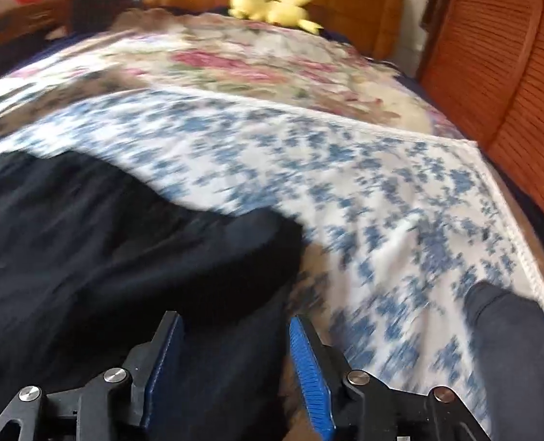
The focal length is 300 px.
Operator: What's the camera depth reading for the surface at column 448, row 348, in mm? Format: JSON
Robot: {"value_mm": 229}
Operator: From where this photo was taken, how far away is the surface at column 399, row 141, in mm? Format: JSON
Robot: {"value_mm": 523}
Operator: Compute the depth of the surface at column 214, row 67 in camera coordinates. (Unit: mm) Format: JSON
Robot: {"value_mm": 719}
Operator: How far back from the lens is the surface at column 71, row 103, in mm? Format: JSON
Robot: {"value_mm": 435}
